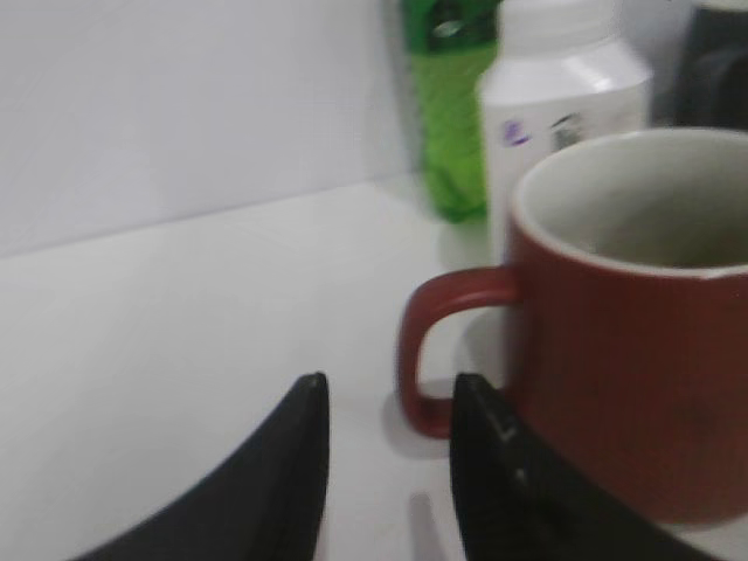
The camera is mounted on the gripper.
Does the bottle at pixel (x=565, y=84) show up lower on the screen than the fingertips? no
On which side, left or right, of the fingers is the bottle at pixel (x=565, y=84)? right
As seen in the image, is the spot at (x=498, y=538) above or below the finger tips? below
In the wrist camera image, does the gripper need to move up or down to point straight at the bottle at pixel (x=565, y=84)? up
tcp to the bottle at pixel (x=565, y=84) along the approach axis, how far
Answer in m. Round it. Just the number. 0.10
